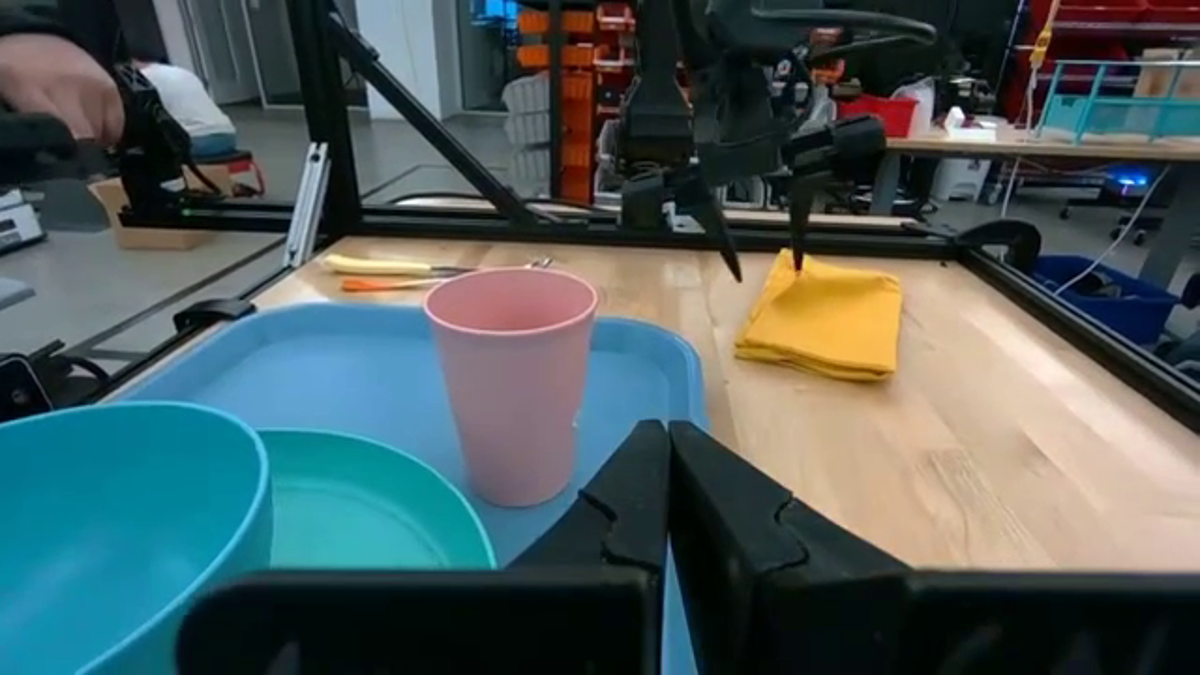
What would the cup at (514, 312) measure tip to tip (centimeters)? close to 12.3 centimeters
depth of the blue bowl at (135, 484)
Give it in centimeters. It's roughly 23.0 centimeters from the lens.
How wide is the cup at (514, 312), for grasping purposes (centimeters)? The cup at (514, 312): about 6.5 centimeters.
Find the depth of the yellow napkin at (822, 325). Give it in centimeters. The camera is 47.4 centimeters from the yellow napkin at (822, 325).
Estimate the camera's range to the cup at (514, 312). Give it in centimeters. The camera is 32.2 centimeters from the cup at (514, 312).
